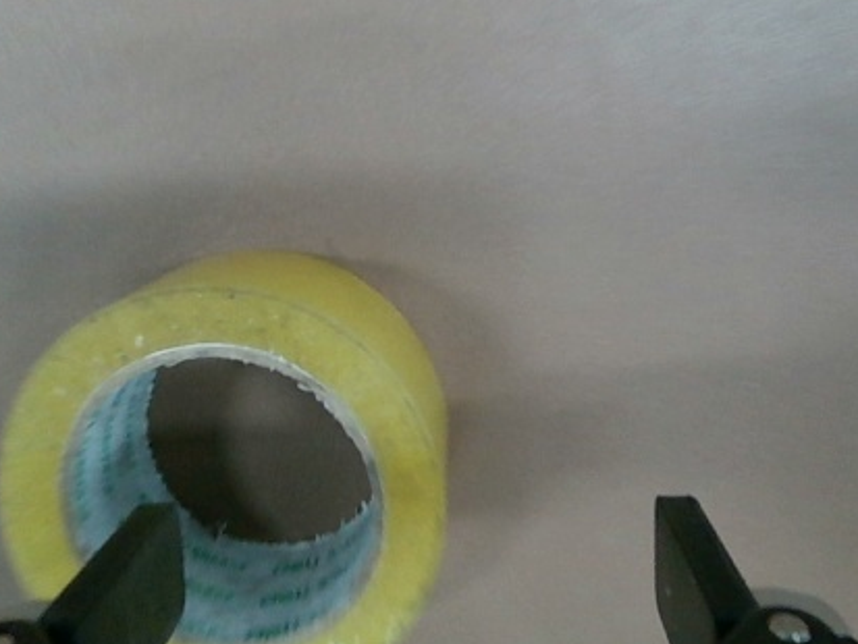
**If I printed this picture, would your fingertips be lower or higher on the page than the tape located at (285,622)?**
In the picture, the fingertips appear higher than the tape located at (285,622).

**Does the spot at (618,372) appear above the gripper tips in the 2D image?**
Yes.

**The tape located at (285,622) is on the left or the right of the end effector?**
Left, I think.

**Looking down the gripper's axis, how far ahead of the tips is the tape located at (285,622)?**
Approx. 3cm.

